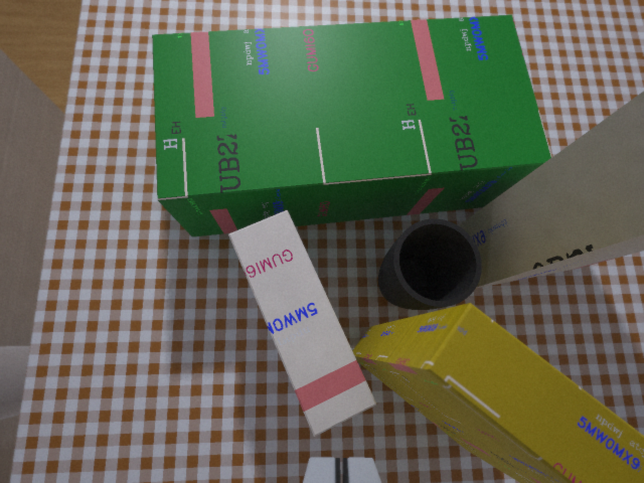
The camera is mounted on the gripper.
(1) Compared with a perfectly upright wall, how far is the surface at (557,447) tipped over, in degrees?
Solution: 90°
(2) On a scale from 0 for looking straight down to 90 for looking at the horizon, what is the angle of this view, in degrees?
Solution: 15°
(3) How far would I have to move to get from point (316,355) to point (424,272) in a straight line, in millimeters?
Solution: 121mm
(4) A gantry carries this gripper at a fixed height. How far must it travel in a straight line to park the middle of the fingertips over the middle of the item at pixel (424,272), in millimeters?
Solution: 102mm
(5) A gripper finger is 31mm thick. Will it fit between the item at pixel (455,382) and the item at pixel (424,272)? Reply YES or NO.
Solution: NO
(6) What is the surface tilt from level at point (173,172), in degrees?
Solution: 0°
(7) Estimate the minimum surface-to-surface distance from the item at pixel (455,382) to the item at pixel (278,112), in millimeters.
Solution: 74mm
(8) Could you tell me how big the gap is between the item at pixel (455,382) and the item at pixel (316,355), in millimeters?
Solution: 6mm
